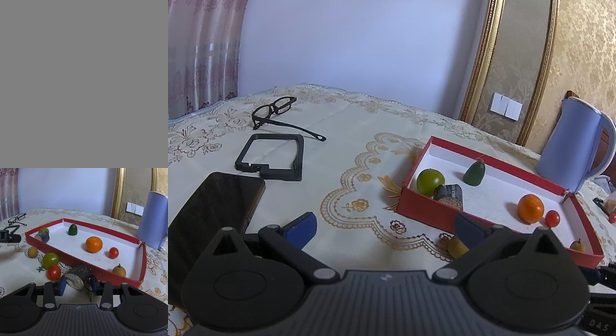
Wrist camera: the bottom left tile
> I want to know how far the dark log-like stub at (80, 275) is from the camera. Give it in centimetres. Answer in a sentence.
The range from the camera to the dark log-like stub at (80, 275) is 14.6 centimetres.
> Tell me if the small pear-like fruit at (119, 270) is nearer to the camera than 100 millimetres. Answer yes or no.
No
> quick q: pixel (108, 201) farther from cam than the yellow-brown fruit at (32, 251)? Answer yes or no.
Yes
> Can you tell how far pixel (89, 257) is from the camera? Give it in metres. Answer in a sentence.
The z-distance from the camera to pixel (89, 257) is 0.231 metres.
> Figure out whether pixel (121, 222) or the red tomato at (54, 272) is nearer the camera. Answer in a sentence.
Comparing the red tomato at (54, 272) with pixel (121, 222), the nearer to the camera is the red tomato at (54, 272).
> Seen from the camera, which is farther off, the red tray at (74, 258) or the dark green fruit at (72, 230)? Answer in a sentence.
Of the red tray at (74, 258) and the dark green fruit at (72, 230), the camera is farther from the dark green fruit.
